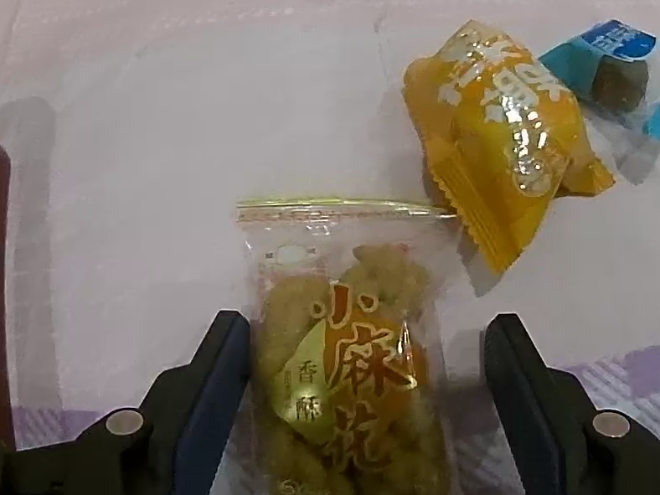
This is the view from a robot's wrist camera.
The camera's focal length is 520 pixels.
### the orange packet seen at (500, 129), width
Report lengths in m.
0.040 meters

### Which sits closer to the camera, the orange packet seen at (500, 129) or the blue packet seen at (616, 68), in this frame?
the orange packet

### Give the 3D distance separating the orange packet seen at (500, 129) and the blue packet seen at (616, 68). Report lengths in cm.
5.3 centimeters

